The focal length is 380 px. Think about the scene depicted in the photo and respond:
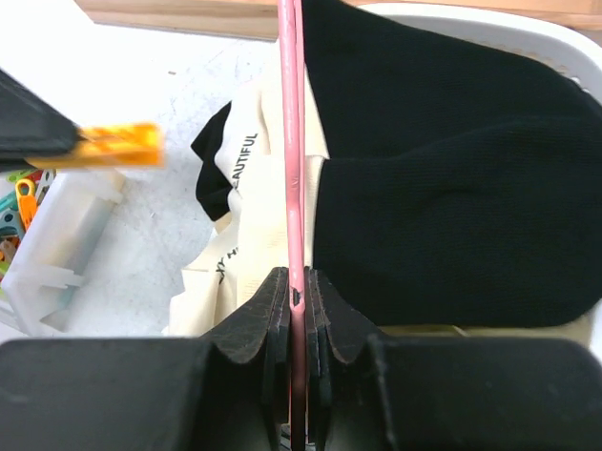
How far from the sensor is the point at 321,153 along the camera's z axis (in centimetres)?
21.6

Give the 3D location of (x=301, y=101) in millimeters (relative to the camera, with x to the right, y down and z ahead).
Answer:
(0, -34, 104)

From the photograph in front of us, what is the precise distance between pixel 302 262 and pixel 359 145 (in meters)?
0.118

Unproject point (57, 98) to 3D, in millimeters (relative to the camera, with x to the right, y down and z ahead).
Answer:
(-293, -153, 446)

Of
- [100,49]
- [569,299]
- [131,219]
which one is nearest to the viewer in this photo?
[569,299]

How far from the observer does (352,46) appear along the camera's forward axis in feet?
0.778

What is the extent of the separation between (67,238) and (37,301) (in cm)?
5.9

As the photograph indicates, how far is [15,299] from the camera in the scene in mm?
301

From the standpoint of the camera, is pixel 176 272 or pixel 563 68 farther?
pixel 176 272

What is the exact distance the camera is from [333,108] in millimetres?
226

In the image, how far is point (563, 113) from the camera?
0.196 m

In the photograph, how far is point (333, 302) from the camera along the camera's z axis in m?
0.102

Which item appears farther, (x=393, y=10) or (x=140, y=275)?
(x=140, y=275)

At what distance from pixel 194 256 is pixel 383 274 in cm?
23.0

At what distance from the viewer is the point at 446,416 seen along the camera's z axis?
0.029 meters

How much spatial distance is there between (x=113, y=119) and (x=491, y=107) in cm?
38.8

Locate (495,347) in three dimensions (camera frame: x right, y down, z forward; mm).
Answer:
(17, 11, 33)

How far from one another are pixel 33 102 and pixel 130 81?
0.316 m

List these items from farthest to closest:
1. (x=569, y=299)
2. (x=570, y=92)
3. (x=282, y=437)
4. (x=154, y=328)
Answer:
(x=154, y=328) → (x=570, y=92) → (x=569, y=299) → (x=282, y=437)

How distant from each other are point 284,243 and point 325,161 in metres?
0.043

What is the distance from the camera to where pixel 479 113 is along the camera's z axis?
19.7 centimetres

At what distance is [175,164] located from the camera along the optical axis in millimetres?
387

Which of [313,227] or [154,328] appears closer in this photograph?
[313,227]
